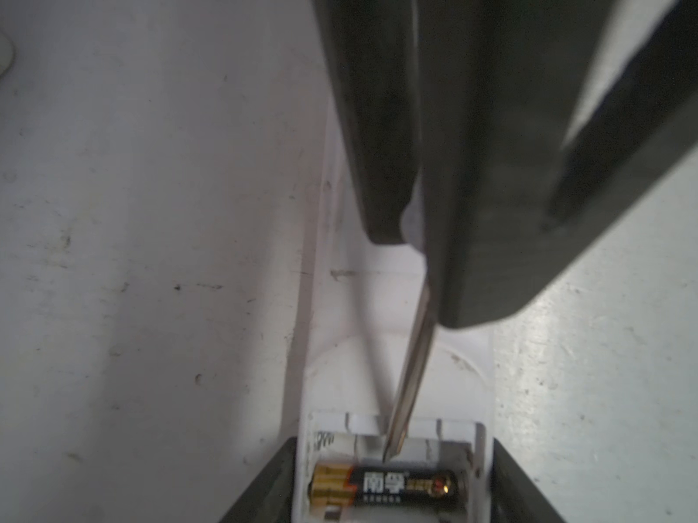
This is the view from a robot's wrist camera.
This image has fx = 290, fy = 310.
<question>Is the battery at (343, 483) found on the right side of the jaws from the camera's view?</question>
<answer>Nope</answer>
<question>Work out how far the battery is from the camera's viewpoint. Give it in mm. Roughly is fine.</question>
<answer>85</answer>
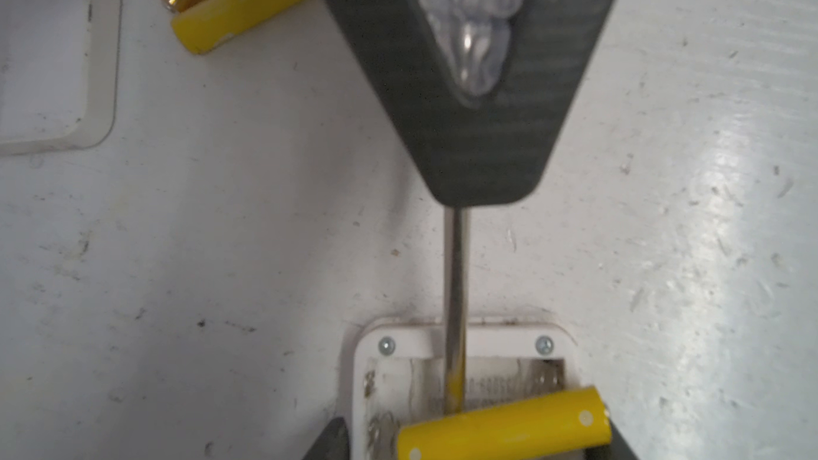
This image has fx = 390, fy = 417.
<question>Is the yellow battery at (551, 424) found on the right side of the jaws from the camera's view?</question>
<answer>Yep</answer>
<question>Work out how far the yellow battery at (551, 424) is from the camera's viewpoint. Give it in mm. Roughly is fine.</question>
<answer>81</answer>
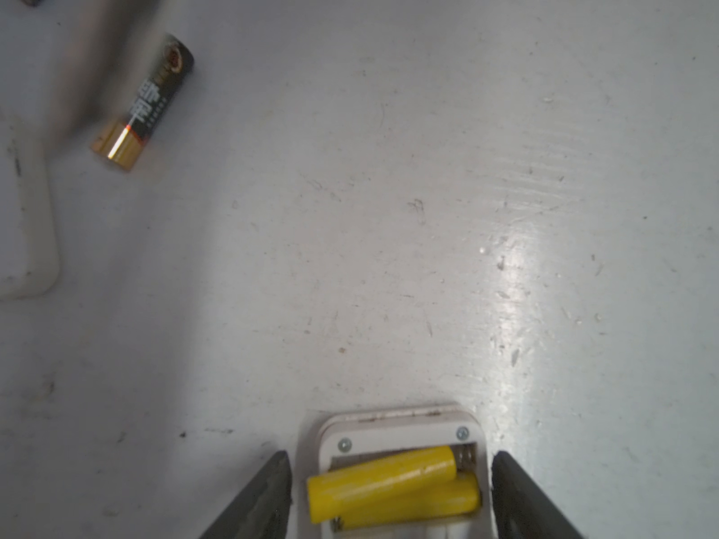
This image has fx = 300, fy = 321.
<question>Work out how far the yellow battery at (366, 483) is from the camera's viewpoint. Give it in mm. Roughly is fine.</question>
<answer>85</answer>
